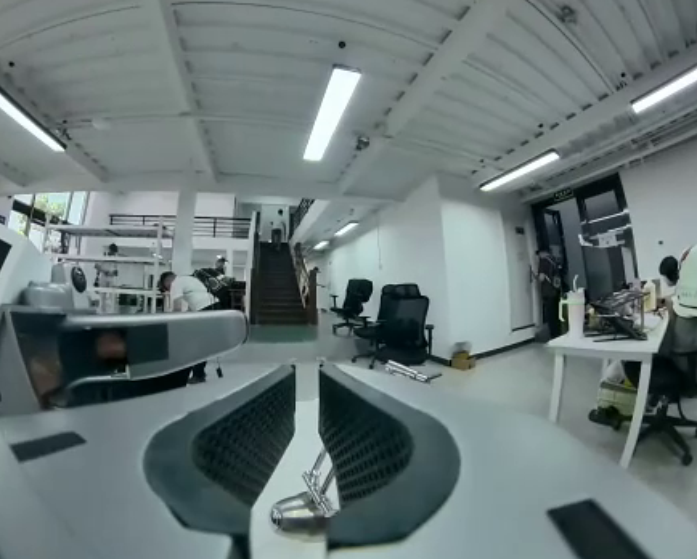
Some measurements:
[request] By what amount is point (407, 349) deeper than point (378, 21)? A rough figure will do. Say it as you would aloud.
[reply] one hundred sixty-three centimetres
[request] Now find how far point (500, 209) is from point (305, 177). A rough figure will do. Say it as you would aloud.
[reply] three hundred forty-four centimetres
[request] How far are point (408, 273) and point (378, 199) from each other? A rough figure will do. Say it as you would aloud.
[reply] one hundred forty centimetres
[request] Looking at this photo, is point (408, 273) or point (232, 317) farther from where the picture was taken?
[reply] point (408, 273)
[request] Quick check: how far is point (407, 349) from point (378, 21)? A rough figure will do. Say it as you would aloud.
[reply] three hundred seven centimetres
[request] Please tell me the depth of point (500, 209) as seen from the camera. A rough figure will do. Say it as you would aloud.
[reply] three hundred ninety-seven centimetres
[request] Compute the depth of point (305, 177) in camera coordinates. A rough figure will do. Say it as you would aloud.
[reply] three hundred fifty-one centimetres
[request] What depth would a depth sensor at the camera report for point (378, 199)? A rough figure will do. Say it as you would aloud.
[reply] four hundred nineteen centimetres
